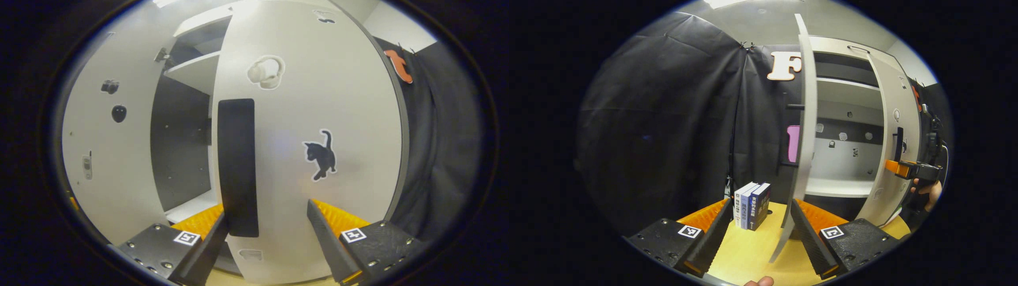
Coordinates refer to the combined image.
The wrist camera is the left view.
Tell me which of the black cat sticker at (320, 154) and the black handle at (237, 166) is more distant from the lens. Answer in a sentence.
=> As for the black cat sticker at (320, 154) and the black handle at (237, 166), the farther away is the black cat sticker.
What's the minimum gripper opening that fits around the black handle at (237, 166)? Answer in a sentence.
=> In reality, the black handle at (237, 166) is 31 millimeters wide.
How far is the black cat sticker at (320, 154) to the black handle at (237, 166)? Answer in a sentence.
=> Measured point to point, the black cat sticker at (320, 154) and the black handle at (237, 166) are 85 millimeters apart.
